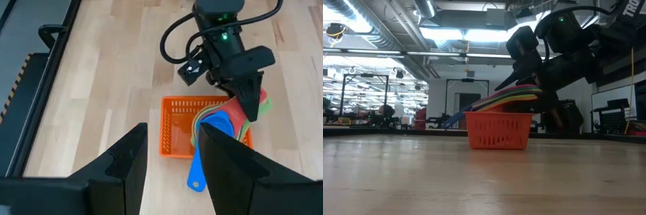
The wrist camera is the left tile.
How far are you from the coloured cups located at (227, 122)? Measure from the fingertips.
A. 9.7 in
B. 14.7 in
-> A. 9.7 in
